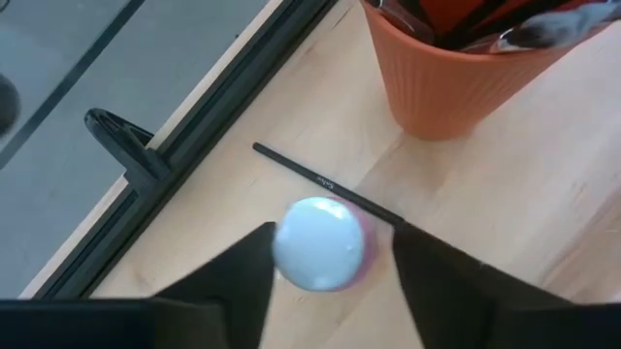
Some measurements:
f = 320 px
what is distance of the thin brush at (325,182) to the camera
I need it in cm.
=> 19.2 cm
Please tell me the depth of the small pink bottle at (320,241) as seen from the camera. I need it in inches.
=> 3.4 in
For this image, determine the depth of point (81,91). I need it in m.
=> 1.446 m
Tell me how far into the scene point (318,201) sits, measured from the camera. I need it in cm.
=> 9.0 cm
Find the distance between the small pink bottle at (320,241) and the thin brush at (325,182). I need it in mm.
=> 107 mm
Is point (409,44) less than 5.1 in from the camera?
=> Yes
